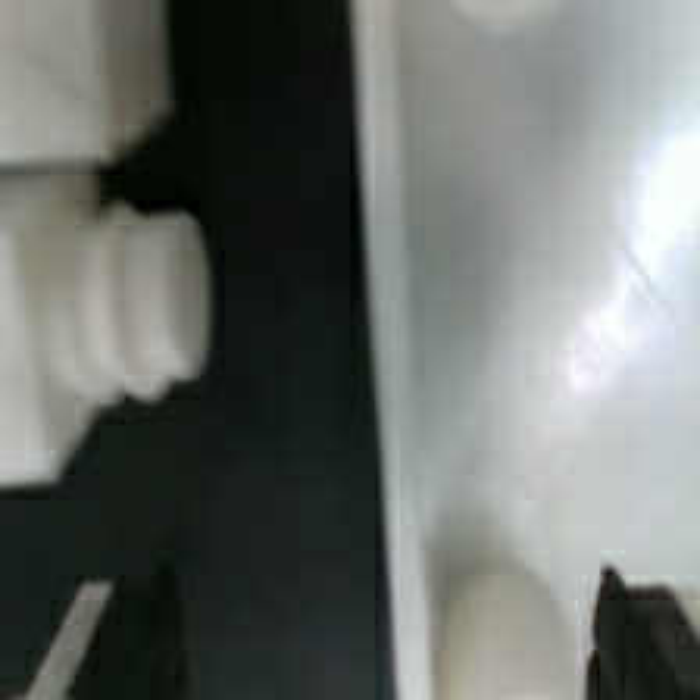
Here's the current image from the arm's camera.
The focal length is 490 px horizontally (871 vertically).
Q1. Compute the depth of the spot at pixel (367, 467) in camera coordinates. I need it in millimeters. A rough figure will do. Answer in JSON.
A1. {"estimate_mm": 131}

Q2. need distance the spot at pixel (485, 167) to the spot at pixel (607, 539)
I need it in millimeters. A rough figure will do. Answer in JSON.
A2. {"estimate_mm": 68}

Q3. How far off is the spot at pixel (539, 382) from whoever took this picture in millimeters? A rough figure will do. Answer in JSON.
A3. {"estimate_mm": 124}

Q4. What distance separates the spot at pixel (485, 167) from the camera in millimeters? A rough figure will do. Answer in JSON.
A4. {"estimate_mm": 112}

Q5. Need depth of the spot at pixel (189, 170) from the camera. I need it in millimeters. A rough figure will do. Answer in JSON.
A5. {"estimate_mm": 115}

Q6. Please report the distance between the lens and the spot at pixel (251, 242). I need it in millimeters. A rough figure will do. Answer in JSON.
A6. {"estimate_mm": 118}

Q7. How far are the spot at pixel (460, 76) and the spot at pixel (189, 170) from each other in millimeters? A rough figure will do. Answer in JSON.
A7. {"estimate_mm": 63}

